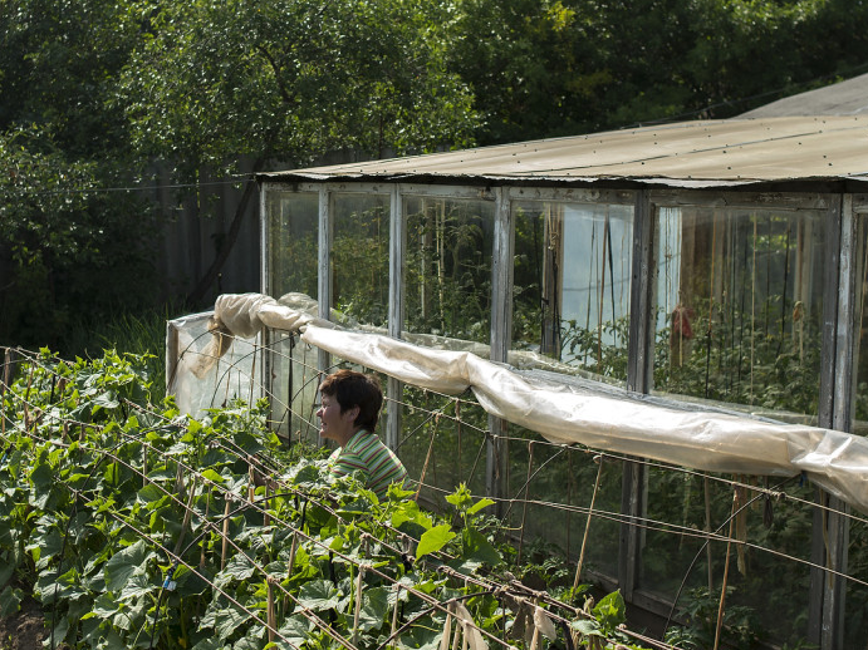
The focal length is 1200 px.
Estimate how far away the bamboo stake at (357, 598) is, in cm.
331.8
